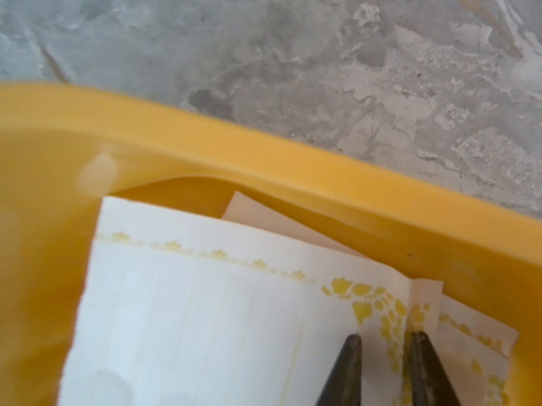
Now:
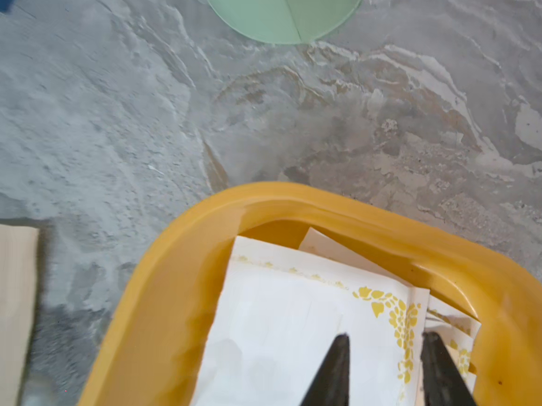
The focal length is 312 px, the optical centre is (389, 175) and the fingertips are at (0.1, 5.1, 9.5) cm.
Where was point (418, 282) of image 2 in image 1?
[422, 273]
